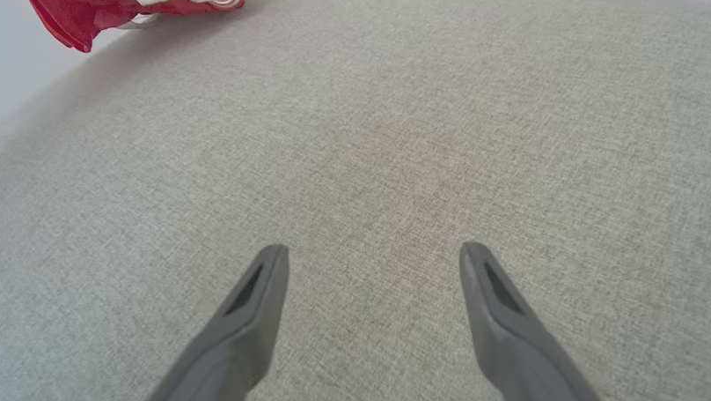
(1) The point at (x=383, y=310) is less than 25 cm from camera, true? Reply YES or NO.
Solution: YES.
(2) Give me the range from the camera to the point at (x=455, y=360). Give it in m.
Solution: Approx. 0.127 m.
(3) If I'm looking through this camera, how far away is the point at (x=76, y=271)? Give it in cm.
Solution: Approx. 21.0 cm.
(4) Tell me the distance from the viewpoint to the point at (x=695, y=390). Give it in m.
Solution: Approx. 0.104 m.
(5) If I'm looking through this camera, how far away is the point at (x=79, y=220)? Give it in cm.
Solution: Approx. 23.4 cm.
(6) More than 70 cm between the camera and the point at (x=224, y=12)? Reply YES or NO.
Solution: NO.
